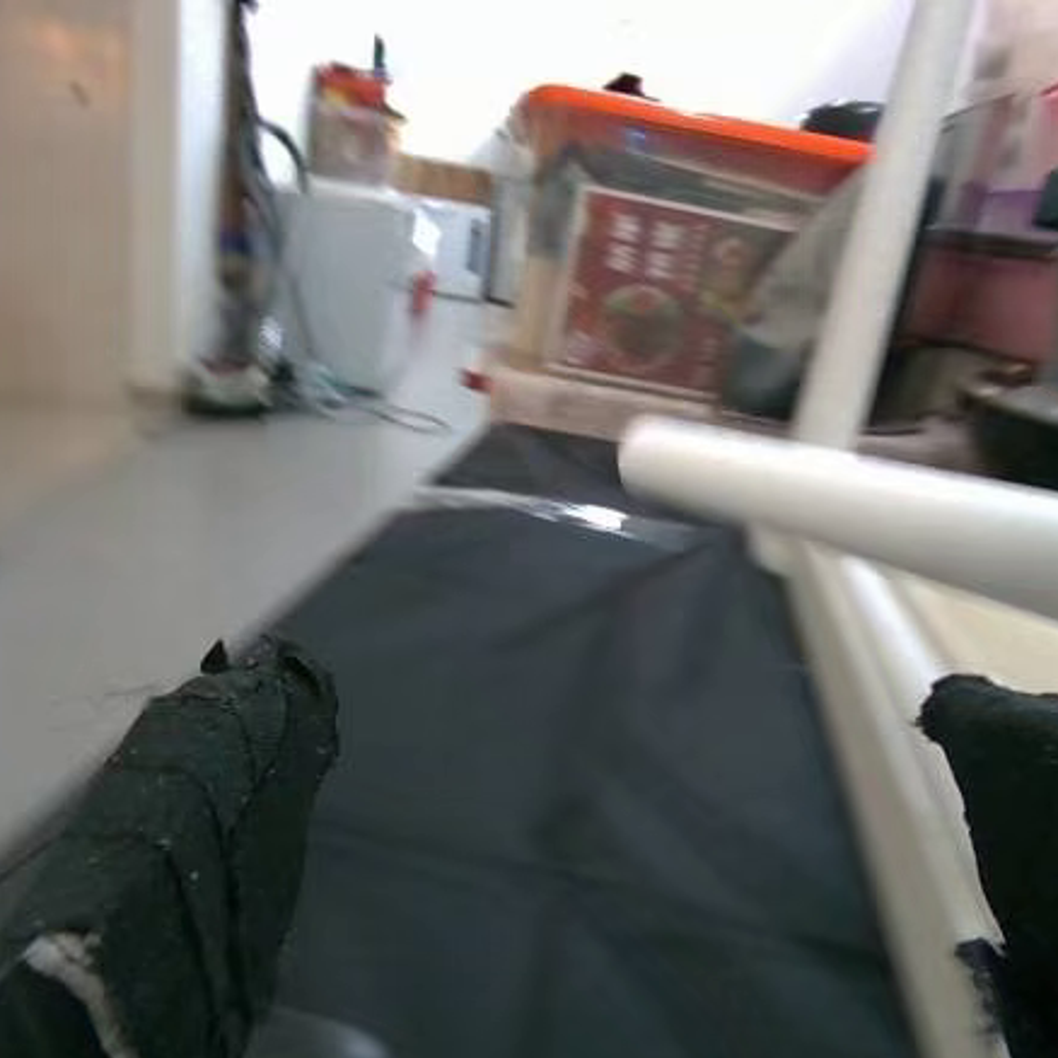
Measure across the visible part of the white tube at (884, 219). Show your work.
True span ≈ 3.2 cm
Edges: (858, 212), (916, 228)
Span in pixels = √((916 - 858)² + (228 - 212)²) = 60 px
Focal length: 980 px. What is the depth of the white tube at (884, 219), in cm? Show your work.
Distance from the camera = focal length · true span / span in pixels = 980 · 3.2 / 60 = 52.3 cm
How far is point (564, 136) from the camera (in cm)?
97.3
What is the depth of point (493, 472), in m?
0.662
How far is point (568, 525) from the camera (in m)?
0.579
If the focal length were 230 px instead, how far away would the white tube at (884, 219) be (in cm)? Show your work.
Distance from the camera = focal length · true span / span in pixels = 230 · 3.2 / 60 = 12.3 cm
